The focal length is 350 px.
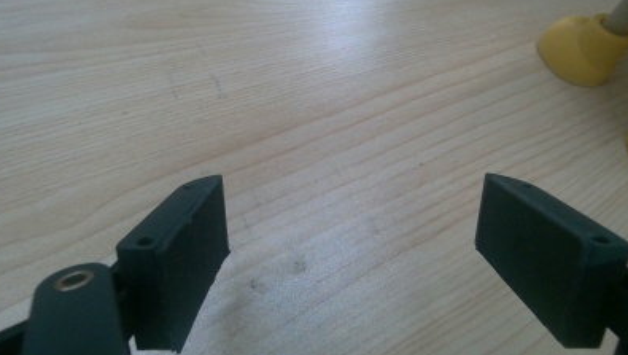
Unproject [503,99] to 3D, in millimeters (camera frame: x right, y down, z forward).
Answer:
(105, -43, 188)

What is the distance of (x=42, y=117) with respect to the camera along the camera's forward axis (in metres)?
0.155

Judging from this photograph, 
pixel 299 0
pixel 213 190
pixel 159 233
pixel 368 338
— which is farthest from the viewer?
pixel 299 0

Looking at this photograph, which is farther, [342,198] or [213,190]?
[342,198]

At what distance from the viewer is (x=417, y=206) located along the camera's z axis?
5.94 inches

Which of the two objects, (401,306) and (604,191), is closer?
(401,306)

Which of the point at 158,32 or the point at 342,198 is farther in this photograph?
the point at 158,32

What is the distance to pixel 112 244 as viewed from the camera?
131mm

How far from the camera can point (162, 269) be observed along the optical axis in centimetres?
6.3

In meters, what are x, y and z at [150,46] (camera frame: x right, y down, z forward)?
(-0.087, -0.070, 0.183)

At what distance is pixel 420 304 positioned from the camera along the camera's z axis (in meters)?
0.130

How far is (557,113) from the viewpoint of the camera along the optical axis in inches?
7.38

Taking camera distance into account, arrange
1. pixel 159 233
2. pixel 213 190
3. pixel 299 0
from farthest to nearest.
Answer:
pixel 299 0
pixel 213 190
pixel 159 233

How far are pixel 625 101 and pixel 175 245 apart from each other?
25.1cm

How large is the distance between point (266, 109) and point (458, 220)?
103 millimetres

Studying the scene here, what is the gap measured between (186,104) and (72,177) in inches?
2.27

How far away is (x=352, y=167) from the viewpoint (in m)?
0.158

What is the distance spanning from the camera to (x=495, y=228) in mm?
91

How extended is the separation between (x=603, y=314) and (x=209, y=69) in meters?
0.178

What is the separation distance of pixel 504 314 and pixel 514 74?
0.140m

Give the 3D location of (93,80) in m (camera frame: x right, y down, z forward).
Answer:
(-0.108, -0.048, 0.168)

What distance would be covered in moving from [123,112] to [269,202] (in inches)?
3.27

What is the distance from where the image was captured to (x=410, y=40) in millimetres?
206
